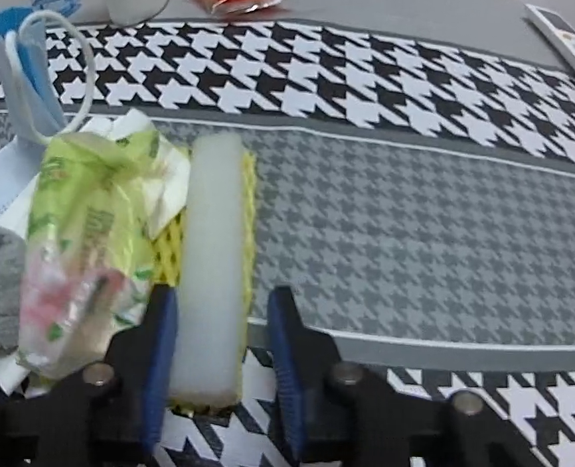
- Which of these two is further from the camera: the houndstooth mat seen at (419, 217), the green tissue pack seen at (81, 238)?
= houndstooth mat
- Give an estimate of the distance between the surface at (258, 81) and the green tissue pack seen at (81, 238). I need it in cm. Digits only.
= 16.3
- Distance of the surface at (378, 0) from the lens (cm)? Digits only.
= 32.1
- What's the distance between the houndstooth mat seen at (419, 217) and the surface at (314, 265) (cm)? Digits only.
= 5.4
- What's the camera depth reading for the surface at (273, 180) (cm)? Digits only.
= 18.2
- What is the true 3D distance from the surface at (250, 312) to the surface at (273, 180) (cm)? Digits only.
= 6.5
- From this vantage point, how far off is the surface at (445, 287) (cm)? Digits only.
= 15.2
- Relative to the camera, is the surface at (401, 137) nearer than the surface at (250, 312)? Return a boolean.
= false
